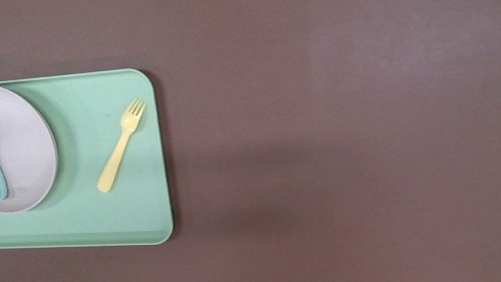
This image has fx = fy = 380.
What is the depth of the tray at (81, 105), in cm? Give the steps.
Physical size: about 27.1 cm
Edge pixels: (69, 75), (73, 245)
Size in pixels = sqrt((73 - 69)^2 + (245 - 75)^2) = 170 px
Depth = focal length * physical size / size in pixels = 380 * 27.1 / 170 = 60.6 cm
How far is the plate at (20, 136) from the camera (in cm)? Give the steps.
Physical size: about 18.8 cm
Edge pixels: (15, 93), (15, 212)
Size in pixels = 212 - 93 = 119 px
Depth = focal length * physical size / size in pixels = 380 * 18.8 / 119 = 60.0 cm
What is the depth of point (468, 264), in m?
0.538
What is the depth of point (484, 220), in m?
0.520
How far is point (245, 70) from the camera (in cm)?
51.5
